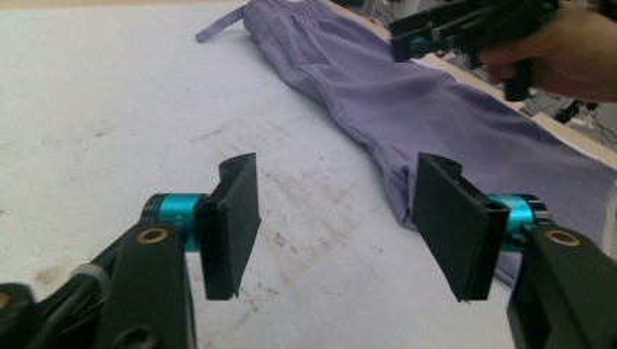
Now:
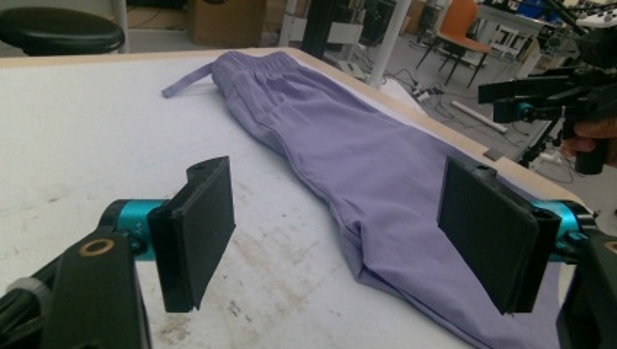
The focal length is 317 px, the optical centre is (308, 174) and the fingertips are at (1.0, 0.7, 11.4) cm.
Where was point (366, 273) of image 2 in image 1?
[407, 215]
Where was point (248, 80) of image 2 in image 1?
[284, 23]
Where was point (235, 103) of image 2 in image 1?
[270, 47]
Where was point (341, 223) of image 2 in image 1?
[386, 168]
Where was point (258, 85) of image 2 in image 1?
[295, 28]
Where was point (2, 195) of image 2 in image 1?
[52, 128]
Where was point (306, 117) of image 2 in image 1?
[345, 65]
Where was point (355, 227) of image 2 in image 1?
[403, 172]
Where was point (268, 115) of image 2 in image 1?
[306, 61]
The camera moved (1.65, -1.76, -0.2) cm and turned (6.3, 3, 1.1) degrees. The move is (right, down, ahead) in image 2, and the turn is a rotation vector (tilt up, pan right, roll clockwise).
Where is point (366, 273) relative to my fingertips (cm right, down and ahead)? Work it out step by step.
In image 1: (407, 215)
Lens distortion: small
Without the rotation = (407, 215) rotated by (-6.3, -3, -1.1) degrees = (392, 248)
Parallax in x = 392 − 366 = 26 px
Pixels from centre = 392 − 308 = 84 px
Depth = (focal length × move right − pixels from centre × move ahead) / parallax = (317 × 1.65 − 84 × (-0.2)) / 26 = (523.05 − (-16.8)) / 26 = 539.85 / 26 = 20.8 cm
Right of the camera = (x − centre x) × depth / focal length = (366 − 308) × 20.8 / 317 = 3.8 cm
Down from the camera = (y − centre y) × depth / focal length = (273 − 174) × 20.8 / 317 = 6.5 cm
From the fingertips = (right, down, depth) − fingertips = (3.8, 6.5, 20.8) − (1.0, 0.7, 11.4) = (2.8, 5.8, 9.4) cm
Would the fingertips close on that exact spot? no
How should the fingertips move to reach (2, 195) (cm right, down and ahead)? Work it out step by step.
In image 1: (52, 128)
Lens distortion: small
Without the rotation = (52, 128) rotated by (-6.3, -3, -1.1) degrees = (25, 167)
Parallax in y = 167 − 195 = -28 px
Pixels from centre = 167 − 174 = -7 px
Depth = (focal length × move down − pixels from centre × move ahead) / parallax = (317 × (-1.76) − (-7) × (-0.2)) / (-28) = (-557.92 − 1.4) / (-28) = -559.32 / (-28) = 20.0 cm
Right of the camera ≈ -19.5 cm
Down from the camera ≈ 1.4 cm
From the fingertips = (right, down, depth) − fingertips = (-19.5, 1.4, 20.0) − (1.0, 0.7, 11.4) = (-20.5, 0.7, 8.6) cm
Would the fingertips close on that exact spot? no
